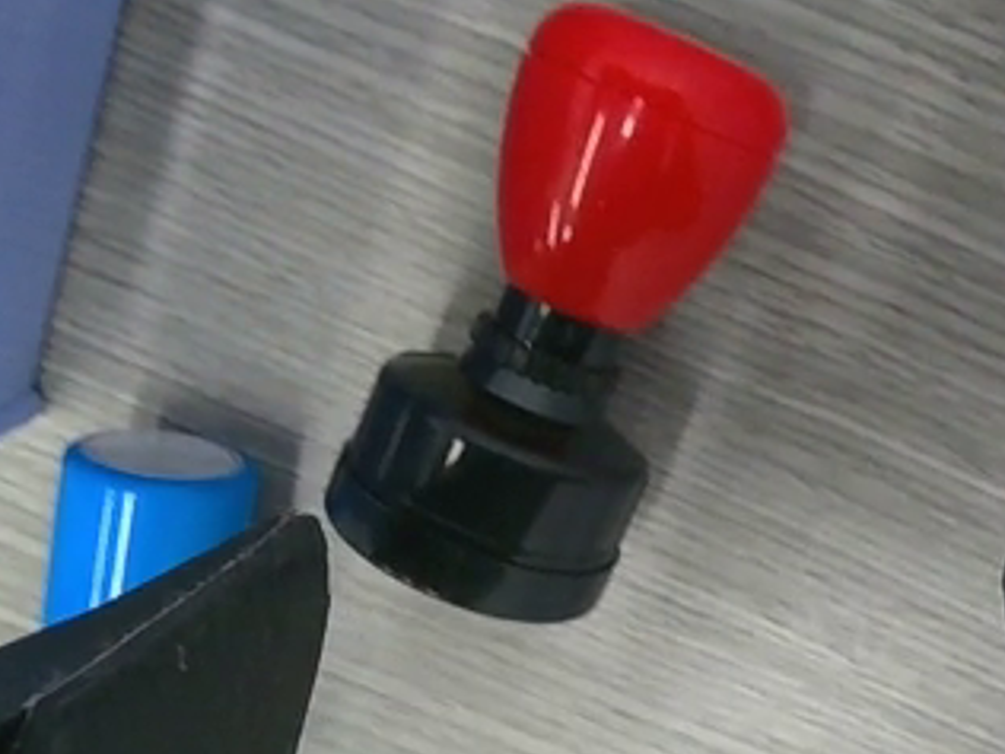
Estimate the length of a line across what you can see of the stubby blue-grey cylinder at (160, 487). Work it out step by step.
Physical size ≈ 2.8 cm
Opposite edges: (52, 543), (233, 450)
Apparent size = √((233 - 52)² + (543 - 450)²) = 203 px
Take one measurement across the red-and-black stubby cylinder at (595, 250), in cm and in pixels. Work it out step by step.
Physical size ≈ 7.4 cm
Opposite edges: (438, 596), (690, 43)
Apparent size = √((690 - 438)² + (596 - 43)²) = 608 px
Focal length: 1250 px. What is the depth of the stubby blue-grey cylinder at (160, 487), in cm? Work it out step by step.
Distance = focal length × physical size / apparent size = 1250 × 2.8 / 203 = 17.2 cm
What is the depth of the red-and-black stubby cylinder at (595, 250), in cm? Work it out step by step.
Distance = focal length × physical size / apparent size = 1250 × 7.4 / 608 = 15.2 cm
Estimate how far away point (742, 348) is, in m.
0.187
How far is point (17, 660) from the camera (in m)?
0.096
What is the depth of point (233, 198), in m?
0.186
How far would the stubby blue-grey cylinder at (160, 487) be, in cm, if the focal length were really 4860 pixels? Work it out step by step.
Distance = focal length × physical size / apparent size = 4860 × 2.8 / 203 = 67.0 cm
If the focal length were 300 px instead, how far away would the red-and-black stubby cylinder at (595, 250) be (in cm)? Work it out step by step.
Distance = focal length × physical size / apparent size = 300 × 7.4 / 608 = 3.7 cm
